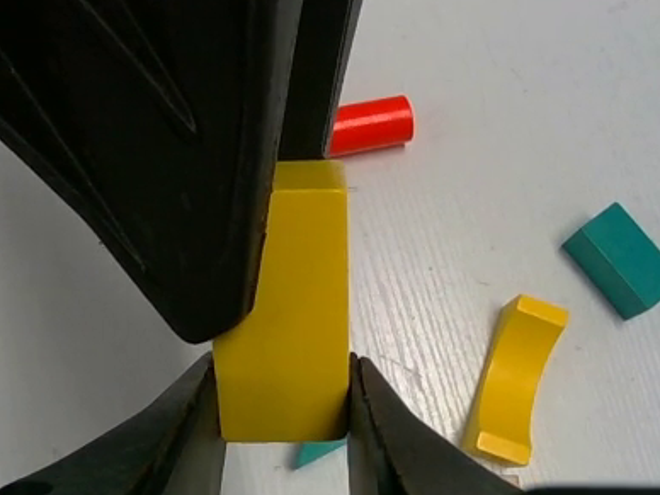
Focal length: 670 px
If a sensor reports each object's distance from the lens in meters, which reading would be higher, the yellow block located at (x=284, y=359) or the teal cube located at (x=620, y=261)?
The teal cube.
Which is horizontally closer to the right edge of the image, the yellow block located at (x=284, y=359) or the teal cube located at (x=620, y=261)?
The teal cube.
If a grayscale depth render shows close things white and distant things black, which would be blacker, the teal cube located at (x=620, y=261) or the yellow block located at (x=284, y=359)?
The teal cube.
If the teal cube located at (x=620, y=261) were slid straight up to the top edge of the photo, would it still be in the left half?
No.
